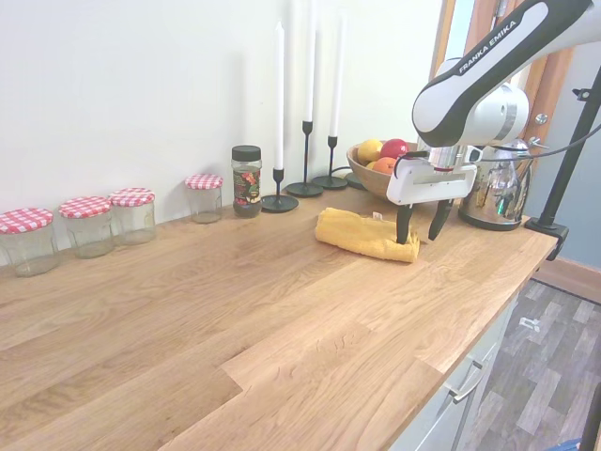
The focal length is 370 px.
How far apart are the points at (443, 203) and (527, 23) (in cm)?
38.5
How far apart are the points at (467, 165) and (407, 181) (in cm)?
13.8
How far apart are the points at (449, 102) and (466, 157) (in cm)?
20.0
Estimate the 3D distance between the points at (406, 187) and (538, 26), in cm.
30.9
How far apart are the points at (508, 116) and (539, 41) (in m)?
0.143
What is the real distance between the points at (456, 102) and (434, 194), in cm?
24.3
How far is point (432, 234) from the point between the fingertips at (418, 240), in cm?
4.0
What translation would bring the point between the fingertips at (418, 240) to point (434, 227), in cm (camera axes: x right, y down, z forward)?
3.7, -2.6, 0.9
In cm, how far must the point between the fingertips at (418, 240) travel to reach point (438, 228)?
4.8
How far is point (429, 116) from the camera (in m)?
0.524
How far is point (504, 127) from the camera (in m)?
0.540
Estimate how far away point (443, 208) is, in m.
0.749
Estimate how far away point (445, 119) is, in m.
0.509
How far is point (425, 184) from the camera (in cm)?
68.2
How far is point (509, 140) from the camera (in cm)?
57.0
